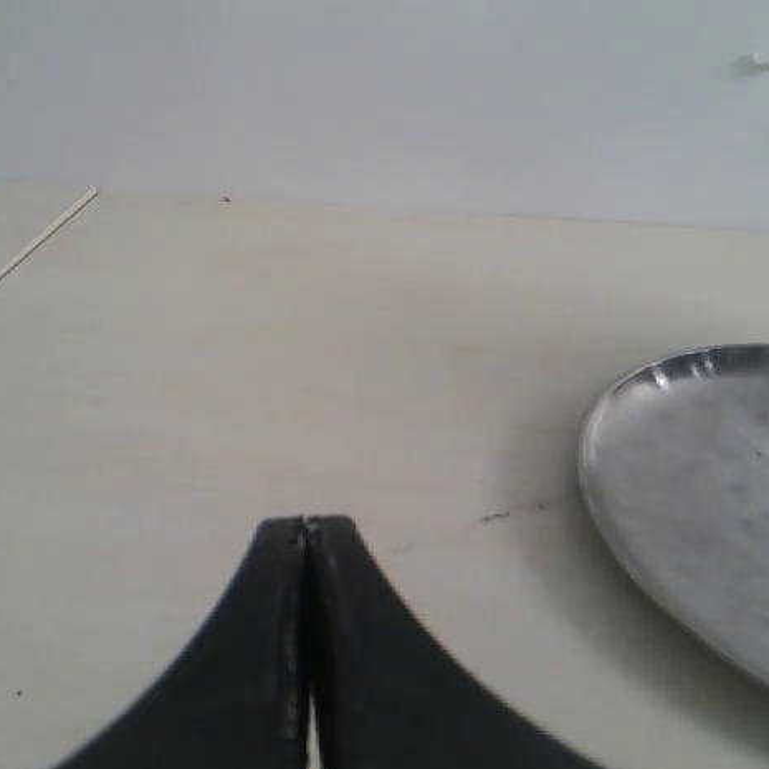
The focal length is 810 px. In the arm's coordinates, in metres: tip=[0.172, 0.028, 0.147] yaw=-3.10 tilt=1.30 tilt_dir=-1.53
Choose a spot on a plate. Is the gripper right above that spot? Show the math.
Plate: pixel (703, 450)
Going straight down, the gripper lands: below the picture
Error right in the picture ~ 0.203 m
Error up in the picture ~ 0.225 m
Picture right, in the arm's axes = (cos(yaw), sin(yaw)) = (cos(-3.10), sin(-3.10)) = (-0.999, -0.042)
Picture up, in the arm's axes = (-sin(yaw), cos(yaw)) = (0.042, -0.999)
Move = error right * picture right + error up * picture up = 0.203 * (-0.999, -0.042) + 0.225 * (0.042, -0.999) = (-0.193, -0.233) m
Goal = tip + move = (0.172, 0.028) + (-0.193, -0.233) = (-0.021, -0.205) m
Distance to move = sqrt((-0.193)**2 + (-0.233)**2) = 0.303 m
Lined up (within 0.02 m)? 0.303 >= 0.02, so no
